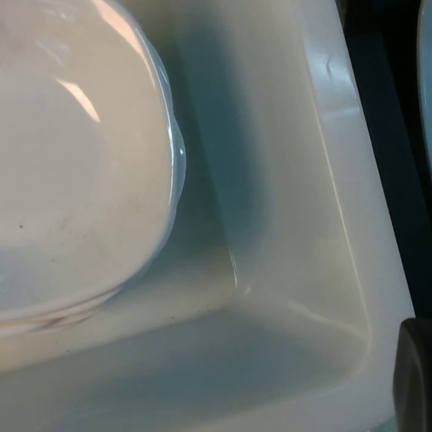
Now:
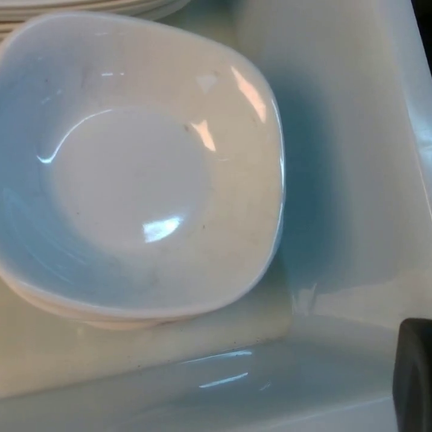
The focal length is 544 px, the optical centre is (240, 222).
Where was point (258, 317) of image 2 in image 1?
[198, 290]
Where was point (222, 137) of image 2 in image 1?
[103, 105]
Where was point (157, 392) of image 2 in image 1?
[78, 384]
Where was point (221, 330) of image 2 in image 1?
[158, 307]
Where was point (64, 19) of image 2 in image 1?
out of view
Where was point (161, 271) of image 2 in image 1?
[36, 275]
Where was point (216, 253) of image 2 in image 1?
[99, 248]
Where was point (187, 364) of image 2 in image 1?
[122, 345]
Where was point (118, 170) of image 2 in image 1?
out of view
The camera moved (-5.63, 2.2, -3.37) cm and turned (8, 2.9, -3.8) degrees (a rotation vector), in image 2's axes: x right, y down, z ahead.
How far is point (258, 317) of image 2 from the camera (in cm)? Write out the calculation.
Same point in image 1: (198, 290)
Lens distortion: small
Corrected for the turn = (198, 290) rotated by (-8, -2.9, 3.8) degrees = (161, 366)
Shift in x = 161 − 258 = -97 px
Pixels from centre = 161 − 240 = -79 px
Depth = (focal length × move right − pixels from centre × move ahead) / shift = (544 × (-5.63) − (-79) × (-3.37)) / (-97) = (-3062.72 − 266.23) / (-97) = -3328.95 / (-97) = 34.3 cm
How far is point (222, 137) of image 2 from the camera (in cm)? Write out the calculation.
Same point in image 1: (103, 105)
Lens distortion: small
Corrected for the turn = (103, 105) rotated by (-8, -2.9, 3.8) degrees = (82, 172)
Shift in x = 82 − 222 = -140 px
Pixels from centre = 82 − 240 = -158 px
Depth = (focal length × move right − pixels from centre × move ahead) / shift = (544 × (-5.63) − (-158) × (-3.37)) / (-140) = (-3062.72 − 532.46) / (-140) = -3595.18 / (-140) = 25.7 cm
